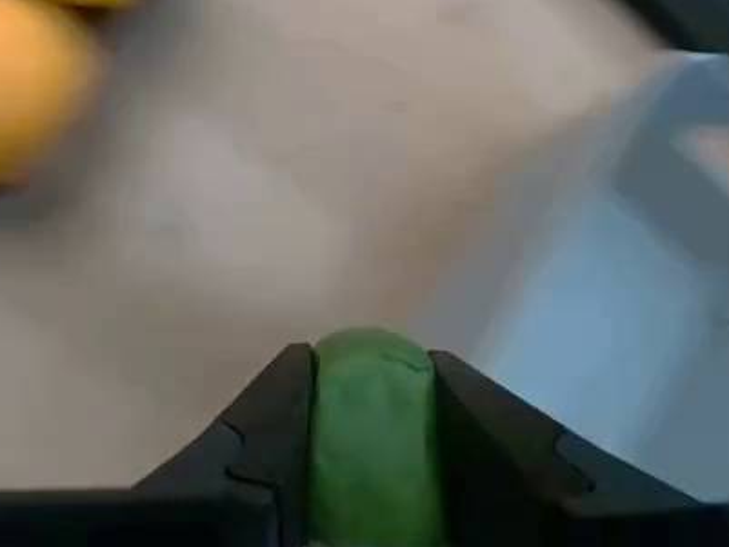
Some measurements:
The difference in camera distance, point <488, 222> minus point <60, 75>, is 3 inches.
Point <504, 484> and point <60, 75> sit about 6 inches from each other.
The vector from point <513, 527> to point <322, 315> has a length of 6 inches.
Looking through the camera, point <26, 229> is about 8 inches away.
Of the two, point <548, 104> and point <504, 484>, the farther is point <548, 104>.
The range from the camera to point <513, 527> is 3 inches.
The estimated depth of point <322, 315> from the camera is 9 inches.
